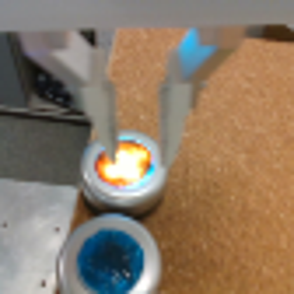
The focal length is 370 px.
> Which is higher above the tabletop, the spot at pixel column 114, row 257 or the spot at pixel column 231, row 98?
the spot at pixel column 114, row 257
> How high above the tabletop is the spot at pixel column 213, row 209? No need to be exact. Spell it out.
zero inches
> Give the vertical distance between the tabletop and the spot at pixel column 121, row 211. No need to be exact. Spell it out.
one inch
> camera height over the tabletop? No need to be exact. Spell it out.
eleven inches
